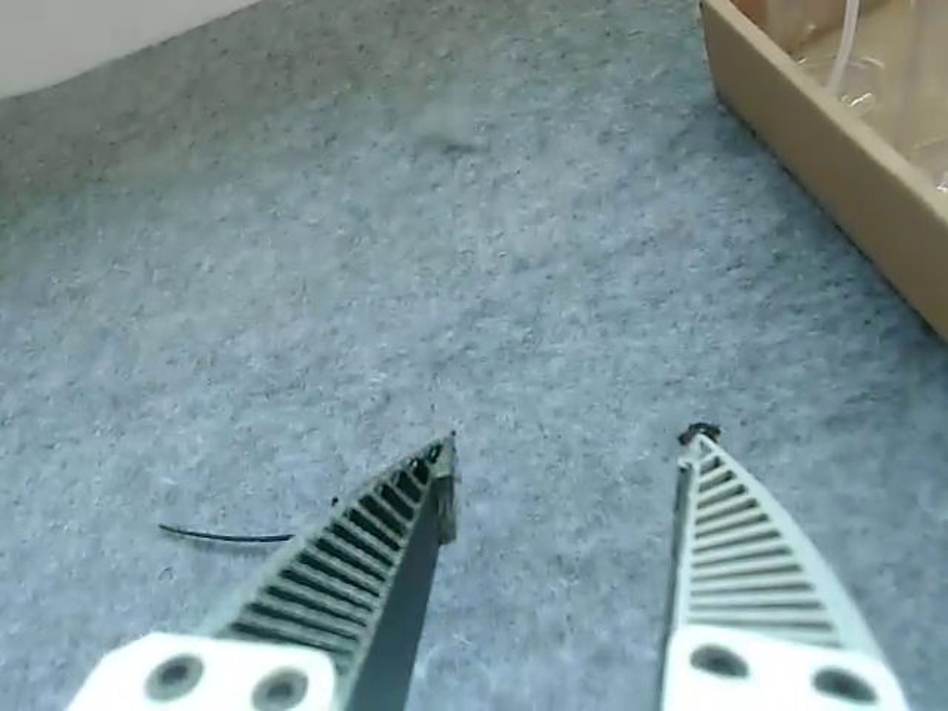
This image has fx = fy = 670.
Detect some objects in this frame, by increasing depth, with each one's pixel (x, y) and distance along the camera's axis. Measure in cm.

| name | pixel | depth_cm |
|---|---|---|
| brown cardboard box | [883, 203] | 17.1 |
| clear plastic cup | [922, 135] | 21.3 |
| clear plastic cup | [862, 76] | 23.2 |
| white tube | [848, 36] | 24.1 |

